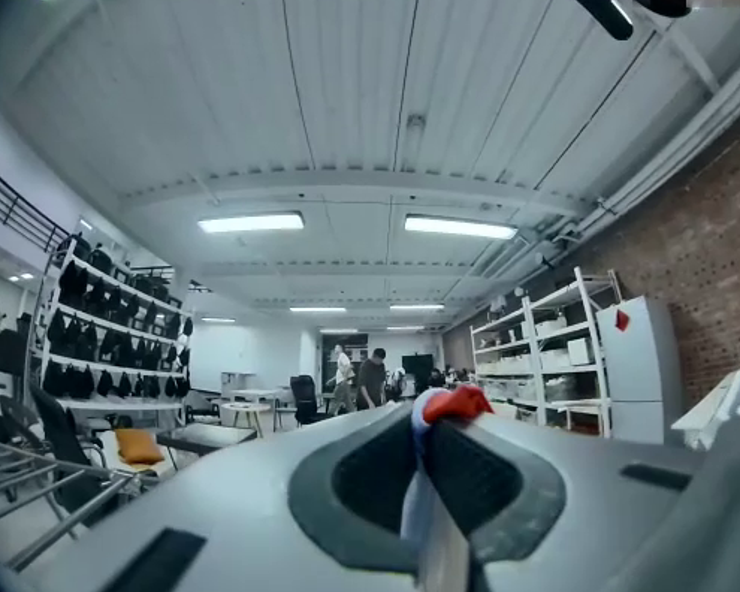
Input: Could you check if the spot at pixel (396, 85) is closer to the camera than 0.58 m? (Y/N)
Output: N.
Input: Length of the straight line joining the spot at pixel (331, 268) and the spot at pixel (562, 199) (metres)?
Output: ~3.546 m.
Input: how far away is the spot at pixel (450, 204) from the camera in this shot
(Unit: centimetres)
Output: ~231.7 cm.
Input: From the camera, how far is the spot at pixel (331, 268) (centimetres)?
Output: ~388.6 cm.
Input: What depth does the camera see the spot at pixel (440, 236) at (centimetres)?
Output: ~299.2 cm.
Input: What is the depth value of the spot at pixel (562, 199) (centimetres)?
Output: ~185.3 cm.
